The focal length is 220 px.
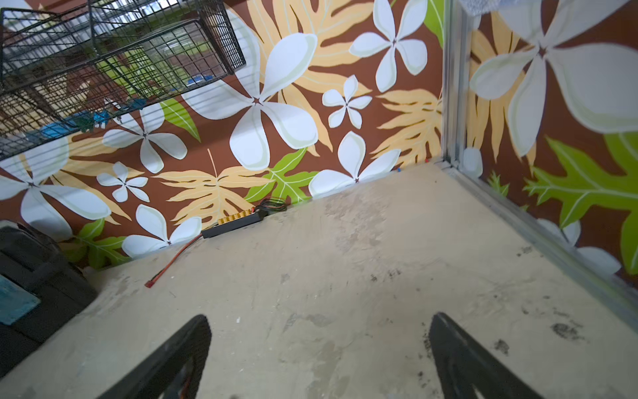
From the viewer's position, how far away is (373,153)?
51.6 cm

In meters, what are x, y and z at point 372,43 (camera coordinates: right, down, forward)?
(0.100, -0.263, 0.408)

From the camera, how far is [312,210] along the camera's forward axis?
482 millimetres

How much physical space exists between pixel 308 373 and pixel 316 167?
14.37 inches

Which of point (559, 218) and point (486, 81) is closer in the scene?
point (559, 218)

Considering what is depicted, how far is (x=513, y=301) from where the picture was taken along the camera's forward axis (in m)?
0.25

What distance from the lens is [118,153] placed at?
0.46 meters

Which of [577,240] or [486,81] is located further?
[486,81]

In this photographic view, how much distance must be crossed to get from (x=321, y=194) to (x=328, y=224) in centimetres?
13.4

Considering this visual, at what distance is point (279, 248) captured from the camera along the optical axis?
421 mm

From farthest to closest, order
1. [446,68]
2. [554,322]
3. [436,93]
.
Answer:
[436,93], [446,68], [554,322]

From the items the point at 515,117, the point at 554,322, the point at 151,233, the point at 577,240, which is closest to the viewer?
the point at 554,322

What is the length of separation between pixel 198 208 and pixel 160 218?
0.10 metres

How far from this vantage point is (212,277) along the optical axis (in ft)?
1.36

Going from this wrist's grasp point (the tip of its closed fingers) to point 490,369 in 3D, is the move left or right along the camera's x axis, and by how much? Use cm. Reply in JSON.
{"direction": "right", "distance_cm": 5.0}

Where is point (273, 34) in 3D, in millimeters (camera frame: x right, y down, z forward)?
(-76, -262, 384)

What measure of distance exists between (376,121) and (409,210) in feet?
0.64

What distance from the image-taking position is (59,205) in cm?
49.6

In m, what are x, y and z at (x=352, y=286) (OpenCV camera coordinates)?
(0.049, 0.115, 0.317)

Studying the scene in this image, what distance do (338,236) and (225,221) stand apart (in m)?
0.27

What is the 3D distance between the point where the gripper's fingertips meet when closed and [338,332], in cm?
20.8

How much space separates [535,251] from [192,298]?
510 millimetres

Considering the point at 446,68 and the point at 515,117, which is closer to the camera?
the point at 515,117

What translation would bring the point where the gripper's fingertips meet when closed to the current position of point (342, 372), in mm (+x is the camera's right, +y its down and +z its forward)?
(26, 124, 148)

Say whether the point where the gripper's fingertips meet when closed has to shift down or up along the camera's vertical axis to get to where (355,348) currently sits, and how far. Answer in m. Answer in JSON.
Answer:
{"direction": "down", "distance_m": 0.109}

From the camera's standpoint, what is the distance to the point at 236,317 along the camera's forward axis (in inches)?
13.15

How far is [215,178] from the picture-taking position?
0.51m
